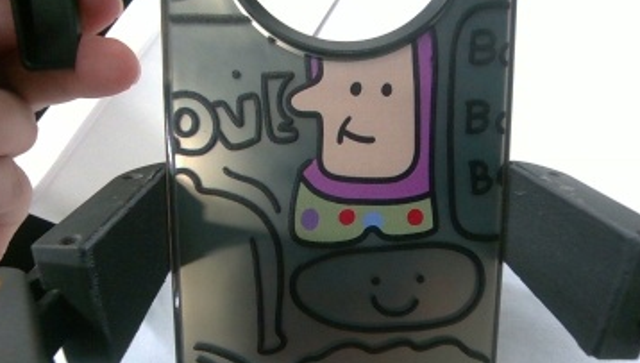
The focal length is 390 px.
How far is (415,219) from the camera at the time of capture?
101 mm

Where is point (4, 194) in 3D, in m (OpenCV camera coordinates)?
(-0.090, 0.004, 0.108)

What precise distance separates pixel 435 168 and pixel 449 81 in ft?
0.07

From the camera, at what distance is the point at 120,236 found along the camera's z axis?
0.229 ft

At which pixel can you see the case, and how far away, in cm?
(342, 156), 9.9 cm

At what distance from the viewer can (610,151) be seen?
13.8cm

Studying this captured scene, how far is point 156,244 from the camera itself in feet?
0.27

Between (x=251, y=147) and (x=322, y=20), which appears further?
(x=322, y=20)

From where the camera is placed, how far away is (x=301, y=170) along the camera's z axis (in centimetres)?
9.9

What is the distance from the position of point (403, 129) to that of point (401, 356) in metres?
0.06

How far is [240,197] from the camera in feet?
0.32

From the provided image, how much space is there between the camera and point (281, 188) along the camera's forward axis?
0.10m

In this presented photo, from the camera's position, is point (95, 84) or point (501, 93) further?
point (95, 84)

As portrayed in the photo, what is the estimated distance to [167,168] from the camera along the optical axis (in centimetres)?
8.9

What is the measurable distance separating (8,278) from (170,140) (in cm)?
4.1

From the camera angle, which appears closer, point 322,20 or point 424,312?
point 424,312

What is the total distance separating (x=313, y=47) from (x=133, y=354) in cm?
21.6

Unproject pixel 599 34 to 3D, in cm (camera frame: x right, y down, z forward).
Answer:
(11.6, -6.1, 16.4)
